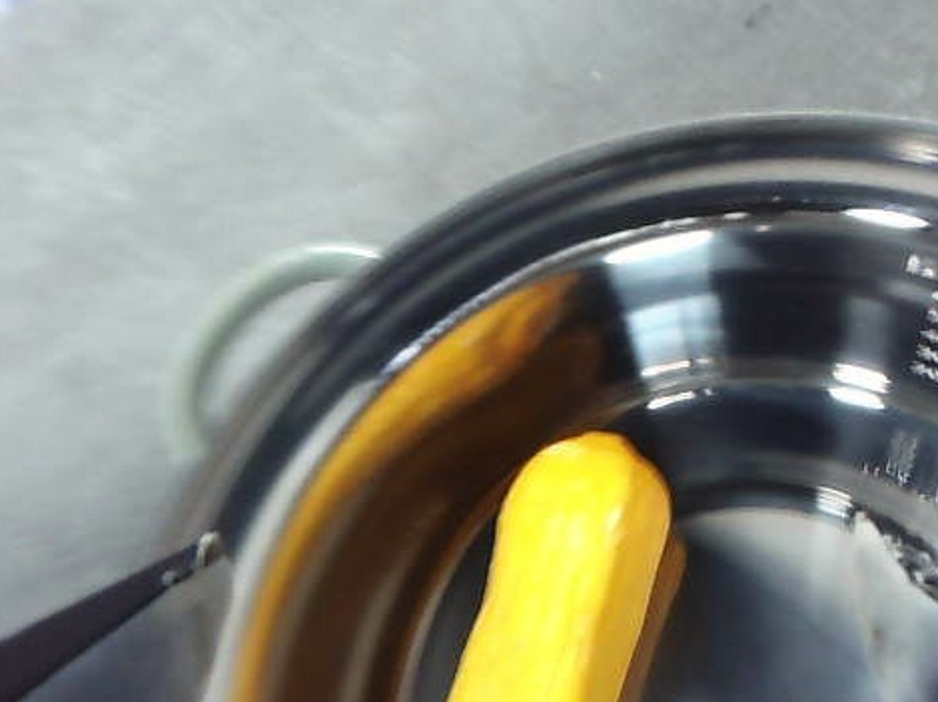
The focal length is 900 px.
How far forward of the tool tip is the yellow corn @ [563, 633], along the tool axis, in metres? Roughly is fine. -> 0.06 metres
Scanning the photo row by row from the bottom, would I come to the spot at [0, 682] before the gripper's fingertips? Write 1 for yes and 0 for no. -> 1
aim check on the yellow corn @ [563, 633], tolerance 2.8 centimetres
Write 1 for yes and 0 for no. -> 0
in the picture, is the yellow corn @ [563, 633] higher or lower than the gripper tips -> lower
